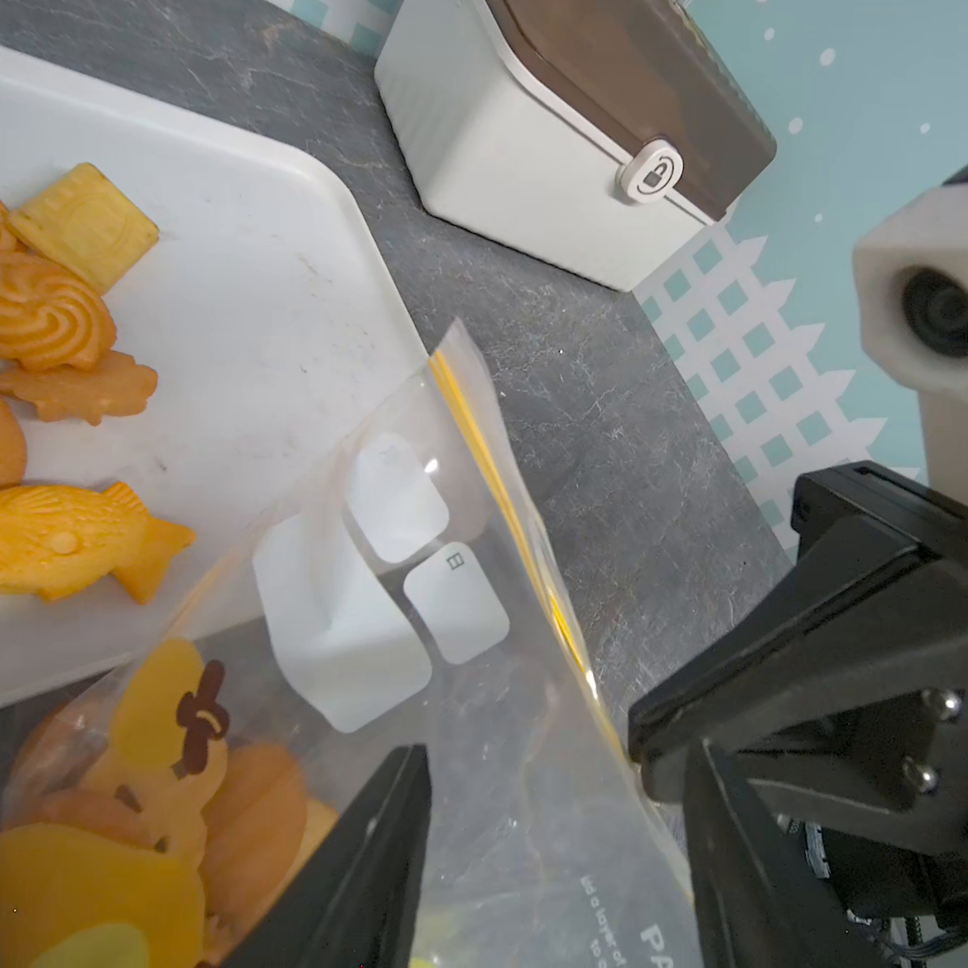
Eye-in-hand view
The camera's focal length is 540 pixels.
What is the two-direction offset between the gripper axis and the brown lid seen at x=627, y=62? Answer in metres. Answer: right 0.056 and up 0.158
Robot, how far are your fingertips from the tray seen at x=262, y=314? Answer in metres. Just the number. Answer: 0.275
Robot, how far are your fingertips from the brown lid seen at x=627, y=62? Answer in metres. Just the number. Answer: 0.446
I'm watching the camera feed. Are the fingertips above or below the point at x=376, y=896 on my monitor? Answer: above
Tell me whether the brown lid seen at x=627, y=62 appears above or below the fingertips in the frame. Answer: above
